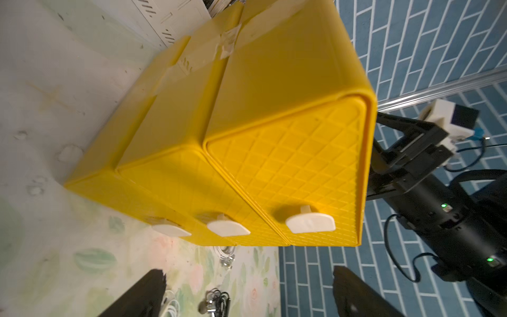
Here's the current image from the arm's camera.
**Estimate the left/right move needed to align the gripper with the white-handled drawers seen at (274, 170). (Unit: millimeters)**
Measured sideways from the fingers, the position of the white-handled drawers seen at (274, 170) is 14 millimeters to the right.

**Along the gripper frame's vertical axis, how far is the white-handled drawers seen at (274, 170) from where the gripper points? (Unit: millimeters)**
The up/down move of the end effector in its own frame that lines it up with the white-handled drawers seen at (274, 170) is 45 millimeters up.

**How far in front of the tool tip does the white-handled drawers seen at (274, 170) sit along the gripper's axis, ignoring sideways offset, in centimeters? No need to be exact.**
Along the tool axis, the white-handled drawers seen at (274, 170) sits beyond the tool tip by 2 centimeters.

